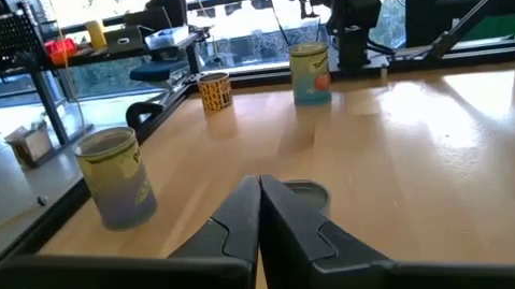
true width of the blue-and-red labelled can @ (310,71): 6.2 centimeters
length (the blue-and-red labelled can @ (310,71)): 10.4 centimeters
